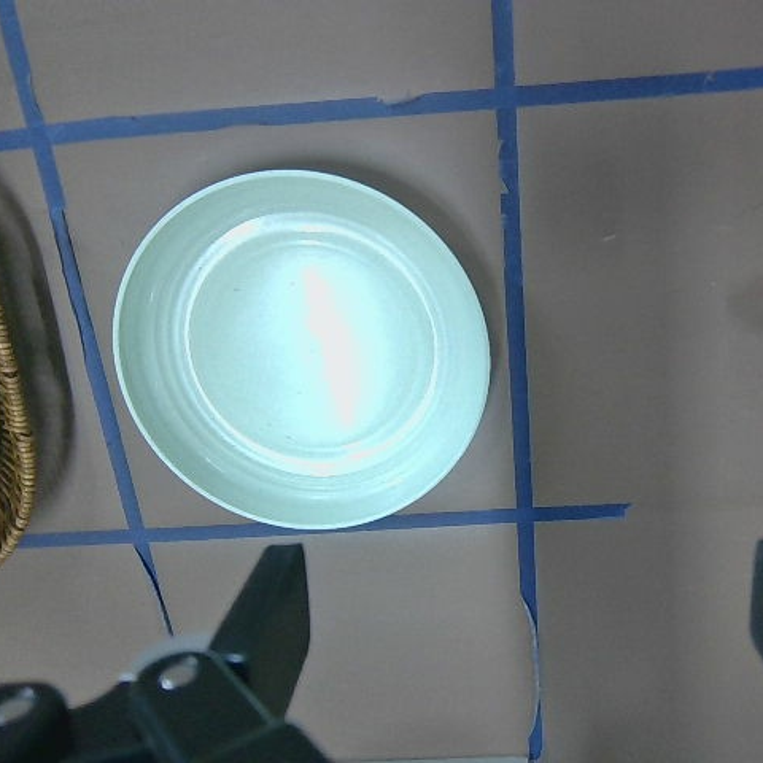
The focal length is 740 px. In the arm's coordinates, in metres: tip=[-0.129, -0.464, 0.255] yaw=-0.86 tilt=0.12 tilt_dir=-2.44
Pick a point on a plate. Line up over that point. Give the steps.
Plate: at (301, 353)
Going straight down, the gripper lands at: (506, 298)
Gap right in the image: about -0.112 m
Gap up in the image: about -0.028 m
Image right, in the arm's axes = (cos(yaw), sin(yaw)) = (cos(-0.86), sin(-0.86)) = (0.652, -0.758)
Image up, in the arm's axes = (-sin(yaw), cos(yaw)) = (0.758, 0.652)
Move = gap right * image right + gap up * image up = -0.112 * (0.652, -0.758) + (-0.028) * (0.758, 0.652) = (-0.094, 0.067) m
Goal = tip + move = (-0.129, -0.464) + (-0.094, 0.067) = (-0.223, -0.397) m
Length of the move = sqrt((-0.094)^2 + 0.067^2) = 0.115 m
Lined up to begin with (within 0.02 m)? 0.115 >= 0.02, so no
